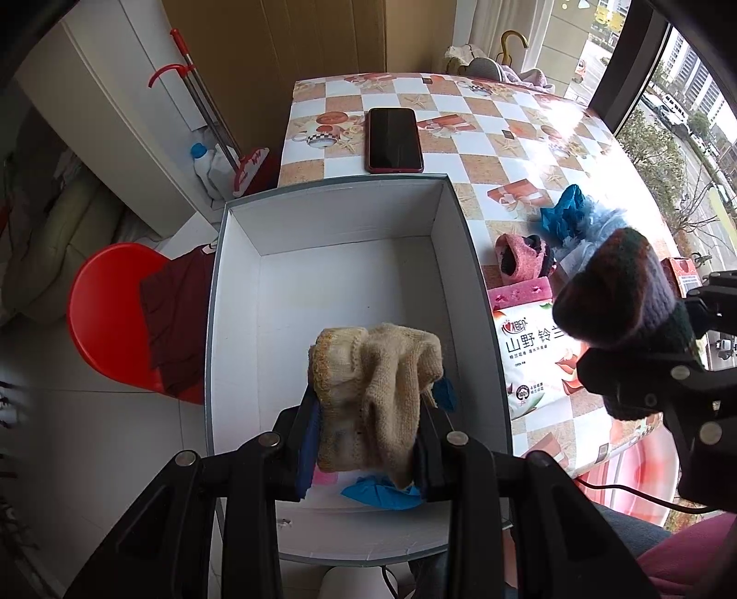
Query: Quick one: depth of the beige knit sock at <372, 396> (cm)? Round it.
Result: 8 centimeters
Query: Could you check which is nearer to the camera, the white box at <465, 258> or pixel <572, 329>?
Result: pixel <572, 329>
Query: What distance separates pixel <191, 498> from the camera (cm)? Round it.
Result: 5 centimeters
Query: Pixel <333, 218> closer than pixel <155, 127>? True or false?
Result: true
Query: Pixel <344, 533> — depth (cm)? Round it.
Result: 17 centimeters
Query: What is the distance between the camera and pixel <320, 305> (cm)? Round it.
Result: 29 centimeters
Query: At what distance from the camera does pixel <568, 432> appear (cm)? Round it.
Result: 23 centimeters
Query: Can you estimate how far pixel <572, 329> is from the beige knit sock at <372, 396> (cm)? Round it.
Result: 7 centimeters
